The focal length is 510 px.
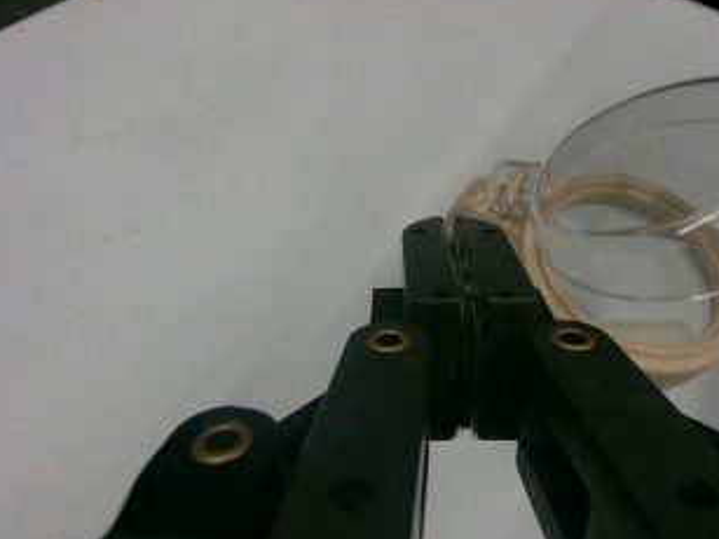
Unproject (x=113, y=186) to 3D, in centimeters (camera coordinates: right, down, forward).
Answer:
(-13.3, -4.6, 29.2)

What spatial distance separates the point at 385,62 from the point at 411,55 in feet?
0.073

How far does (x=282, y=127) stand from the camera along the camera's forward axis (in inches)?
12.75

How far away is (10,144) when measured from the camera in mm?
304

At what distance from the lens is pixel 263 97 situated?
13.30 inches

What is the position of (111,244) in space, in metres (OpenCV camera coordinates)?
(-0.125, -0.013, 0.271)

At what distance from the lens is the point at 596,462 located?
5.4 centimetres

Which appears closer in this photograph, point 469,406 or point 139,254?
point 469,406

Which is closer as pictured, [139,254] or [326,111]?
[139,254]

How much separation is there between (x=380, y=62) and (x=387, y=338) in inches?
12.93

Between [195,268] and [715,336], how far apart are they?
0.750 ft

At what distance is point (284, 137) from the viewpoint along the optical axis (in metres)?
0.320

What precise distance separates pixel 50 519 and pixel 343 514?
0.206 metres

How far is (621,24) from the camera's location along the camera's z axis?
0.420 m

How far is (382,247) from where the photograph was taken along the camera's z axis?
279mm

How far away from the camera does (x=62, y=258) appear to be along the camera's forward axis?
266 millimetres

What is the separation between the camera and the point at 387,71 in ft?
1.184

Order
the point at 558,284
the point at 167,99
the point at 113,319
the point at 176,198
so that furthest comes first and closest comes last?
the point at 167,99
the point at 176,198
the point at 113,319
the point at 558,284

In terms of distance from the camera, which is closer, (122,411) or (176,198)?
(122,411)

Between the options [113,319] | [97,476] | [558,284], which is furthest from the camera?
[113,319]

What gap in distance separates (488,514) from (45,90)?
1.136ft

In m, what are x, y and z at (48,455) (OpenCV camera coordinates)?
(-0.124, 0.075, 0.217)

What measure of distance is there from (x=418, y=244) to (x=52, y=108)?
30.1 centimetres
